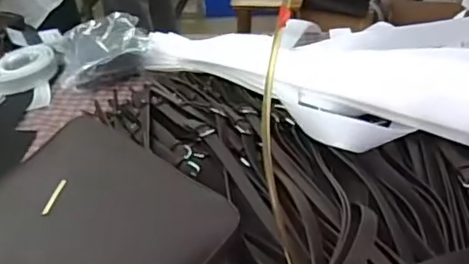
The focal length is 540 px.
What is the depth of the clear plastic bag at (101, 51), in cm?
120.9
